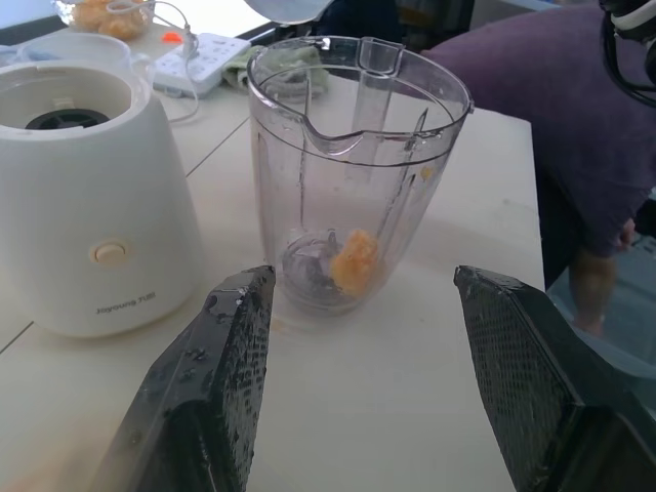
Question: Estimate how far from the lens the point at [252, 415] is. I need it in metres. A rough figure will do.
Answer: 0.07 m

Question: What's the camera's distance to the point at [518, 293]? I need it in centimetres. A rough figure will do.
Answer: 8 cm

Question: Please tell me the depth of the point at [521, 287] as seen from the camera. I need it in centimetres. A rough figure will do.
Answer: 8 cm

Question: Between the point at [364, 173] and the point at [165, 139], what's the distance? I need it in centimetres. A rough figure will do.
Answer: 13 cm

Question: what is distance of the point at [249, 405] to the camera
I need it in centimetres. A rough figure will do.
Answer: 7 cm

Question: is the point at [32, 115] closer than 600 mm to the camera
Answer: Yes

